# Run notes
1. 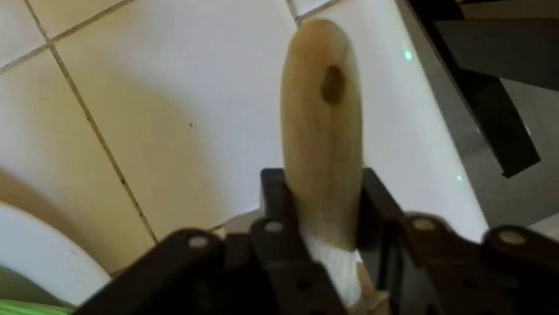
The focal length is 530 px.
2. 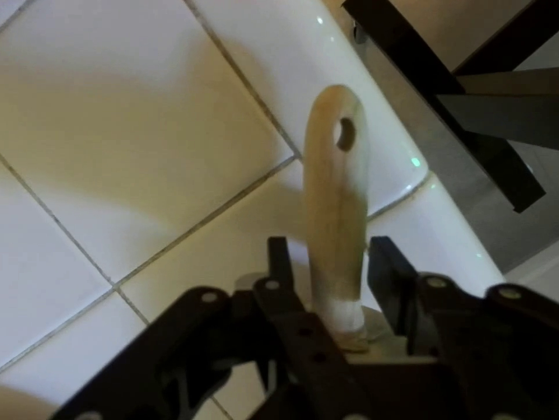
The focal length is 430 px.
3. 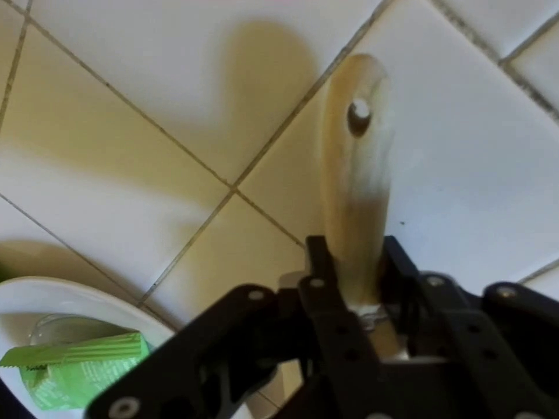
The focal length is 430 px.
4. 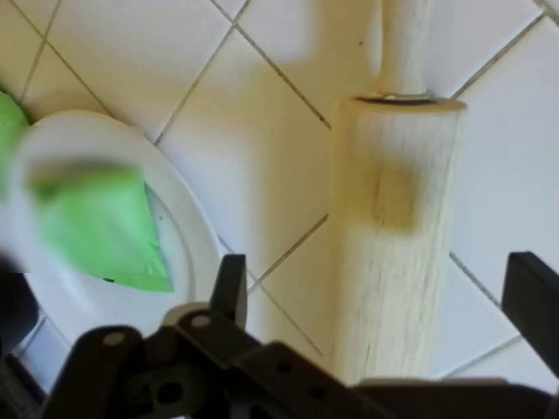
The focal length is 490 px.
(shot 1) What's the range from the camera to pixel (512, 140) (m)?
The depth is 1.092 m.
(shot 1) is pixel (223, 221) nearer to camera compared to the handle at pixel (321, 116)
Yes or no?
No
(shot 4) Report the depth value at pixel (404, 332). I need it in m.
Maybe 0.257 m.
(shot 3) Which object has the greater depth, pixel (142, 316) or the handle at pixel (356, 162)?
pixel (142, 316)
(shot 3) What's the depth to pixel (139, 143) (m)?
0.197 m, roughly.
